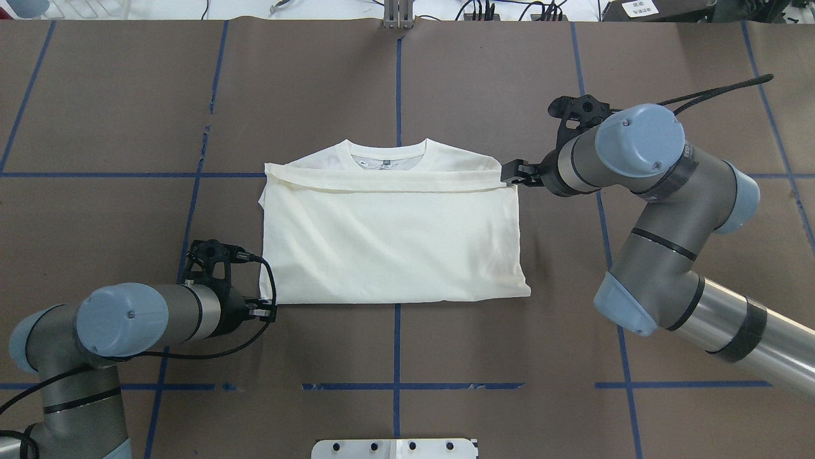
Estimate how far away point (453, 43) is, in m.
1.023
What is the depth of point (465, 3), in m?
1.163
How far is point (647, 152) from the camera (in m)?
0.457
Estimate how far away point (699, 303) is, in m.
0.491
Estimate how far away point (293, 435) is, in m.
0.730
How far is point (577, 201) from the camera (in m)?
0.887
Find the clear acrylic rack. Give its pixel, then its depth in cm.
(64, 9), 116.0 cm
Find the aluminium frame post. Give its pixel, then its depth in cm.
(398, 14), 99.0 cm
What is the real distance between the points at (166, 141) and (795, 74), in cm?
138.1
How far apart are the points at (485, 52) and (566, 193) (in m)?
0.520
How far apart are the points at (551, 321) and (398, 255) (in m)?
0.300
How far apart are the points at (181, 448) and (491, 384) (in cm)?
51.7
